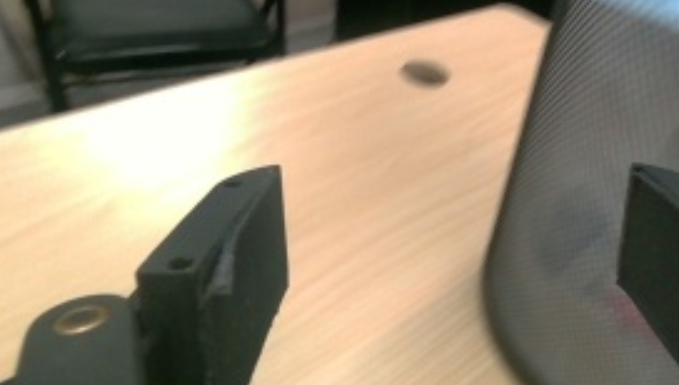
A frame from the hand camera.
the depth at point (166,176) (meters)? about 0.388 m
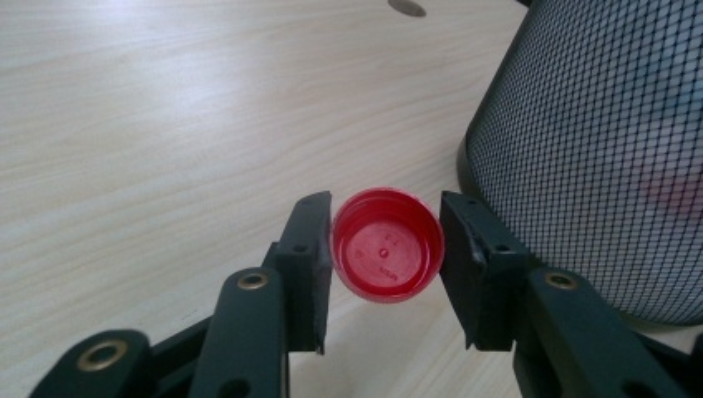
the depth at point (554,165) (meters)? about 0.175 m
